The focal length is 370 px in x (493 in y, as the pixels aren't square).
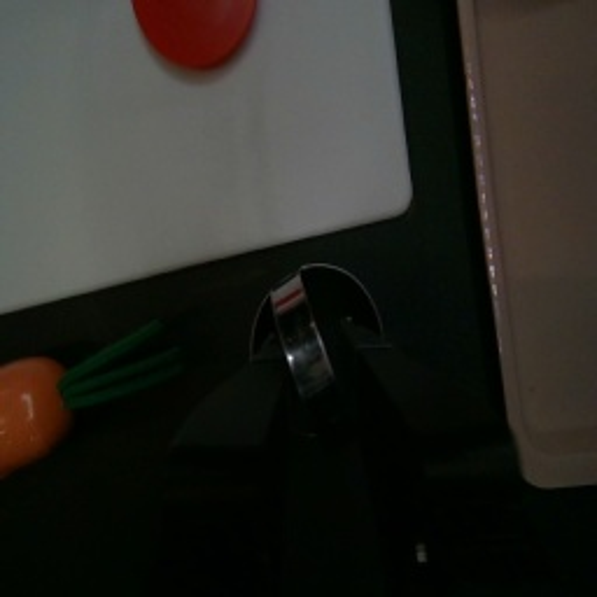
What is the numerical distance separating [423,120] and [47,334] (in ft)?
0.688

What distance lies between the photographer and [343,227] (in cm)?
18.2

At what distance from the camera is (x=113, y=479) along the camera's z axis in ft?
0.625

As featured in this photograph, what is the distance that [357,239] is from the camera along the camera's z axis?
18.3 centimetres

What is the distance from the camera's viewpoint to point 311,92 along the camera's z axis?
0.179 m

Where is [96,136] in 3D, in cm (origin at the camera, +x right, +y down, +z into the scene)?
(-10.4, -6.1, 18.5)

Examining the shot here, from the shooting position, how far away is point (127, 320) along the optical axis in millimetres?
188

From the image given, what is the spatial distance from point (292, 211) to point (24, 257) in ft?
0.461

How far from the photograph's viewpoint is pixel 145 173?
18.4cm

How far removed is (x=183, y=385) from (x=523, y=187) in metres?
0.188

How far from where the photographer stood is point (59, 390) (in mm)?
173

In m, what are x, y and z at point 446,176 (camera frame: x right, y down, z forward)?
(0.073, -0.045, 0.182)

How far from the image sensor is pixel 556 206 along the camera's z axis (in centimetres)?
18.2

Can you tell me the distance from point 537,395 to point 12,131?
0.286m

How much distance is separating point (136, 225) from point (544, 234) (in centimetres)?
20.5

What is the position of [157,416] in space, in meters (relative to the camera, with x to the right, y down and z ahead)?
(-0.074, 0.046, 0.189)

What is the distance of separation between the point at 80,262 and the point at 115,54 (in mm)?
81

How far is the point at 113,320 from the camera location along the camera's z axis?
7.40 inches
